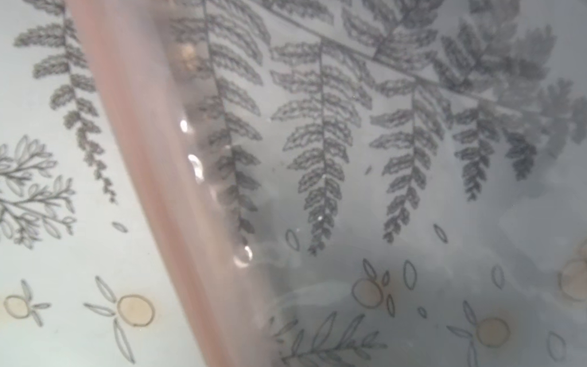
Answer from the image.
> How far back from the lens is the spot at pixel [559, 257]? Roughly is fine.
About 87 mm.
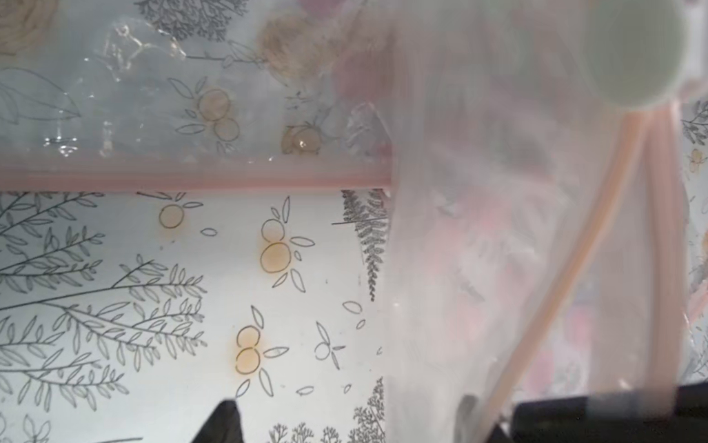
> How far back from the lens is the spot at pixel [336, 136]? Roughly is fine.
About 201 mm.
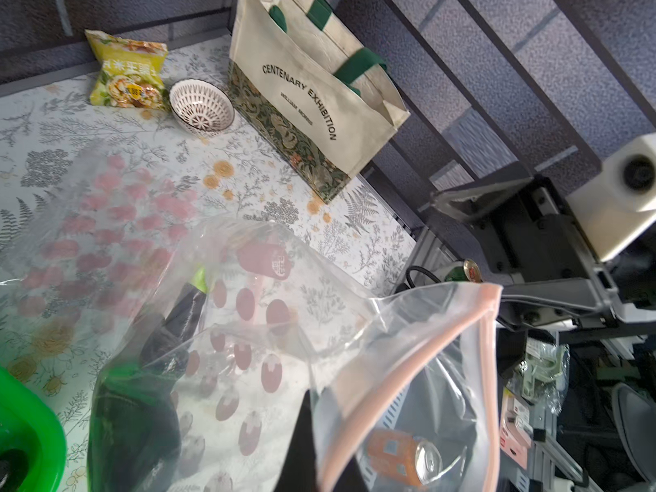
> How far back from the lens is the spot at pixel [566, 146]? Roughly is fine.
About 543 mm.
